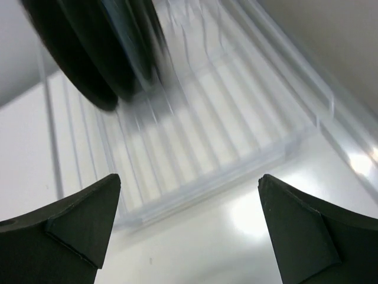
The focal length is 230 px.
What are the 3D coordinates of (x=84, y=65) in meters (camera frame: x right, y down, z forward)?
(-0.139, -0.101, 0.295)

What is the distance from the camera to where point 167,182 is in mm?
349

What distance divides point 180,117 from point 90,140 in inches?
6.84

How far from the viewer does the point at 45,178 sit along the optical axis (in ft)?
1.387

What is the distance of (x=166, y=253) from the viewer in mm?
317

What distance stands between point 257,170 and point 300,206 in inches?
8.96

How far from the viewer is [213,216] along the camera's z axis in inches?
12.37

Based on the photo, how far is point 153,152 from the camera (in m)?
0.373

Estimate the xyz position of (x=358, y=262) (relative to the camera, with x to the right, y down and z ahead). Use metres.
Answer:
(0.044, 0.032, 0.062)

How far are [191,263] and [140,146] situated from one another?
0.632 feet

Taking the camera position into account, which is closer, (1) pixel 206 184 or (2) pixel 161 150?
(1) pixel 206 184

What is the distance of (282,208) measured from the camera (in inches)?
4.38

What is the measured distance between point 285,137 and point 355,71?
14.0 centimetres

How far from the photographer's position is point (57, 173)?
16.48 inches

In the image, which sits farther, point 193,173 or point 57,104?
point 57,104

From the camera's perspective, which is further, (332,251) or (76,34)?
(76,34)

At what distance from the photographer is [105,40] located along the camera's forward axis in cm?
28.3
